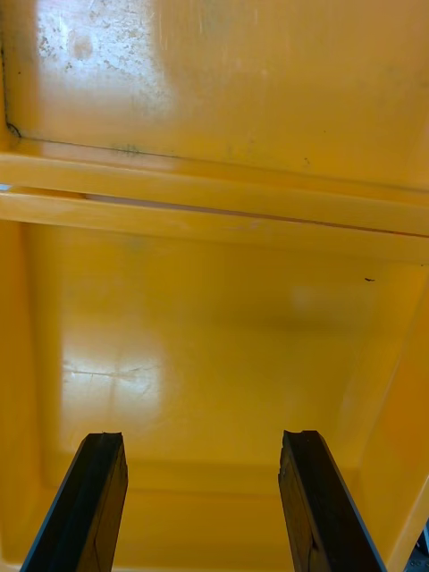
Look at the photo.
Q: Where along the depth axis is pixel (23, 525), counting from the camera? Roughly is fine.
A: roughly 12 in
Q: What is the depth value of pixel (416, 121)? Roughly is fine.
A: roughly 9 in
Q: Depth reading at pixel (396, 98)? Roughly is fine.
A: roughly 9 in
Q: Looking at this photo, is pixel (67, 187) or pixel (308, 406) farther from where the picture was taken?
A: pixel (308, 406)
Q: is pixel (409, 508) further away than 5 in from cam
A: yep
Q: What is the distance between the camera and pixel (137, 265)? Roughly is fine.
A: roughly 10 in
Q: Say how far pixel (23, 525) is from pixel (308, 406). Roughly is fine.
A: roughly 11 in
